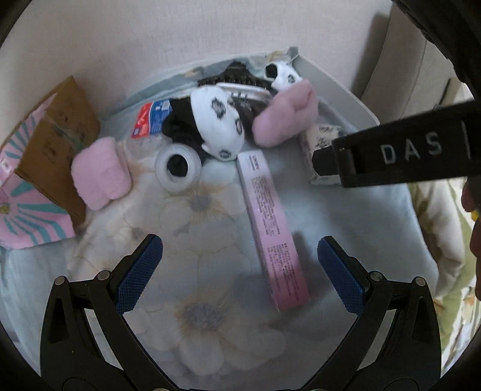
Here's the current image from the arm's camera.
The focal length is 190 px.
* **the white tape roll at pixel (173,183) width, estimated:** 4.3cm
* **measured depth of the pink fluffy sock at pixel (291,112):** 15.9cm
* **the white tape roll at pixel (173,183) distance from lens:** 16.3cm
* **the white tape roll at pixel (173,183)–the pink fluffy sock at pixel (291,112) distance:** 13.0cm
